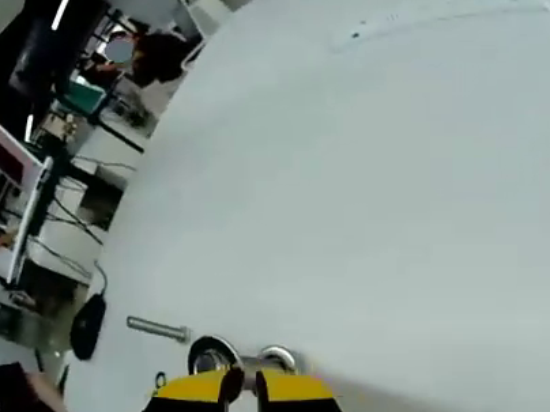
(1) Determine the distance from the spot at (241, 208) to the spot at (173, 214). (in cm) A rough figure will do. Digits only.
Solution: 13
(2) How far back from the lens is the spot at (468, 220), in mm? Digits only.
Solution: 140
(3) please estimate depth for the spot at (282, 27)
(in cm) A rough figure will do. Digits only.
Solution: 46
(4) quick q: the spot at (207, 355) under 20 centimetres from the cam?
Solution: yes
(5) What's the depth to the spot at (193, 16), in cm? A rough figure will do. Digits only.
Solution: 174
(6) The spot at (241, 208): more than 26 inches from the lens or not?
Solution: no
